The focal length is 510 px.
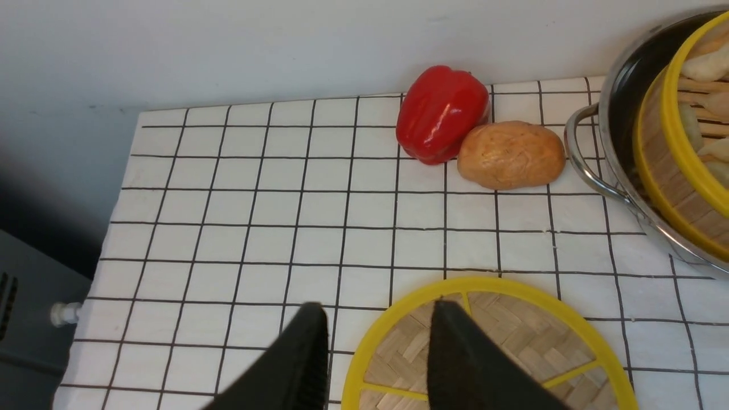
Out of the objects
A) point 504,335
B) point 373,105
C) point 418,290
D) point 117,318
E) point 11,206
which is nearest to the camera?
point 504,335

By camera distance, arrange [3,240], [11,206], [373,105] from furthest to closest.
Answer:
[11,206] → [3,240] → [373,105]

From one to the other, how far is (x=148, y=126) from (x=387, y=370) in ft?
1.261

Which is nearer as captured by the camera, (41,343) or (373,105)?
(373,105)

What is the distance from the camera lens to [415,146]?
48.5 cm

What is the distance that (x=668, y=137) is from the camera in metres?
0.389

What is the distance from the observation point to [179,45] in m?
0.513

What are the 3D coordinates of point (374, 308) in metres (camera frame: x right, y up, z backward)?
(0.007, -0.085, -0.453)

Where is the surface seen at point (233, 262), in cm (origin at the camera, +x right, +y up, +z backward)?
(-12.6, -4.8, -49.0)

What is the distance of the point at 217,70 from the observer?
0.545 metres

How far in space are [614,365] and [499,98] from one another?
0.928ft

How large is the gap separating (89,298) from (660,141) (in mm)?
516

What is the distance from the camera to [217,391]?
1.428 ft

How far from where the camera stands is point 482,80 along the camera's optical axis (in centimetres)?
55.1

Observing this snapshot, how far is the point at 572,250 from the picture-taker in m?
0.457

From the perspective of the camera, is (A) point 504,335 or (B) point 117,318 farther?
(B) point 117,318

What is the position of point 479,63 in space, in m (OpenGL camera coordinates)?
(0.116, 0.153, -0.531)

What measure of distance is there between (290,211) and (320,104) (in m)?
0.134

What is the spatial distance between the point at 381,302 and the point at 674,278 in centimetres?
24.8

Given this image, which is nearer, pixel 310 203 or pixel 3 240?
pixel 310 203

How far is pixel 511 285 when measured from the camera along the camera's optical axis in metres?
0.433

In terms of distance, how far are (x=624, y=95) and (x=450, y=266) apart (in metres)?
0.216

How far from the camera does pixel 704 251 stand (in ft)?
1.188
